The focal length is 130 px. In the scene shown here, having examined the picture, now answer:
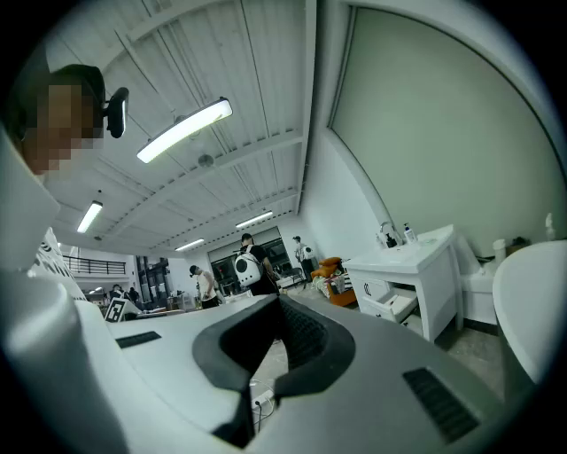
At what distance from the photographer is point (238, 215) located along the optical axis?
12.449 ft

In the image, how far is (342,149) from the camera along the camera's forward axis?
1.53m

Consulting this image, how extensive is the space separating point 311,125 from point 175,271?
608.5 centimetres

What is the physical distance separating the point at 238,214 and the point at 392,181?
3607 mm

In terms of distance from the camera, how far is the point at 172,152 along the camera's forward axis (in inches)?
55.93

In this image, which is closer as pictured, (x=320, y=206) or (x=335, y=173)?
(x=335, y=173)

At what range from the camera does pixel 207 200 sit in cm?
285.8

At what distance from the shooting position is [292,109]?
152.3cm

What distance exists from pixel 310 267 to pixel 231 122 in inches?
156.68

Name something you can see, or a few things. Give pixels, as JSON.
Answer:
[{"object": "open drawer", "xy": [395, 306]}]

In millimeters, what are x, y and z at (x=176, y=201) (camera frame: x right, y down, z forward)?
(-2228, -576, 2401)

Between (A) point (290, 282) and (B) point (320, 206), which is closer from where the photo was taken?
(B) point (320, 206)

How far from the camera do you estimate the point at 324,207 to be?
106.52 inches

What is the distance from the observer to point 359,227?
1698mm

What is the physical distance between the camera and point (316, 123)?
5.350 feet

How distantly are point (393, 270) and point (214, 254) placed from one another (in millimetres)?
4975

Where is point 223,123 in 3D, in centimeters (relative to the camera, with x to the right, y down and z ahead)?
(-75.5, -137.6, 141.0)

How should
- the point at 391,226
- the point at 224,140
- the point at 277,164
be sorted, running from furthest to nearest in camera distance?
the point at 277,164 > the point at 224,140 > the point at 391,226
